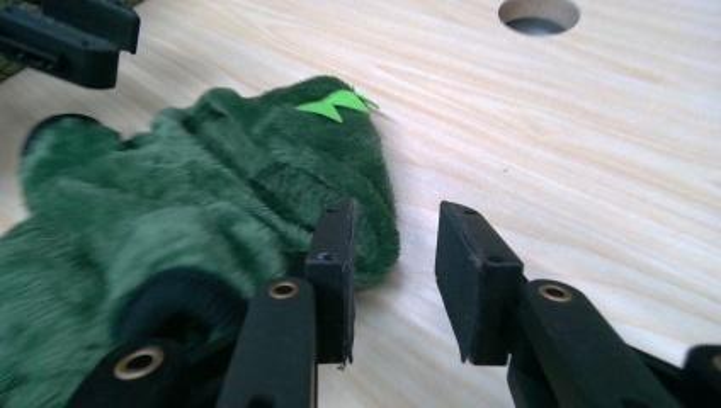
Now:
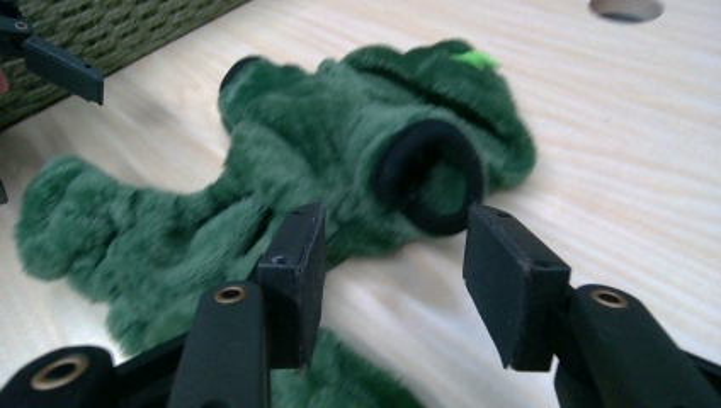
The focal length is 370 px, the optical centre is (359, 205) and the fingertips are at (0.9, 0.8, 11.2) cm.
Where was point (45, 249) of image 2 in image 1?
out of view
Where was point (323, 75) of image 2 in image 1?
[139, 142]
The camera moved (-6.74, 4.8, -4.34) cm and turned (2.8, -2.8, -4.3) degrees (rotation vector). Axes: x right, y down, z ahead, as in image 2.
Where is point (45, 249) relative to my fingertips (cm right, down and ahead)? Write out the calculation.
Match in image 1: out of view, so can't triangulate
Depth ≈ 16.7 cm
Right of the camera = (x − centre x) × depth ÷ focal length = (45 − 359) × 16.7 ÷ 370 = -14.2 cm
Down from the camera = (y − centre y) × depth ÷ focal length = (249 − 205) × 16.7 ÷ 370 = 2.0 cm
Offset = (right, down, depth) − fingertips = (-14.2, 2.0, 16.7) − (0.9, 0.8, 11.2) = (-15.1, 1.2, 5.5) cm
Between the fingers? no
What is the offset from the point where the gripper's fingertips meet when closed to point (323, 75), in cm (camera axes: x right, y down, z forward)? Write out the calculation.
Match in image 1: (139, 142)
Lens distortion: small
With the camera's turn undone = (139, 142) rotated by (-2.8, 2.8, 4.3) degrees = (169, 147)
Disparity in x = 169 − 323 = -154 px
Pixels from centre = 169 − 359 = -190 px
Depth = (focal length × move right − pixels from centre × move ahead) ÷ disparity = (370 × (-6.74) − (-190) × (-4.34)) ÷ (-154) = (-2493.8 − 824.6) ÷ (-154) = -3318.4 ÷ (-154) = 21.5 cm
Right of the camera = (x − centre x) × depth ÷ focal length = (323 − 359) × 21.5 ÷ 370 = -2.1 cm
Down from the camera = (y − centre y) × depth ÷ focal length = (75 − 205) × 21.5 ÷ 370 = -7.6 cm
Offset = (right, down, depth) − fingertips = (-2.1, -7.6, 21.5) − (0.9, 0.8, 11.2) = (-3.0, -8.4, 10.3) cm
Between the fingers? no
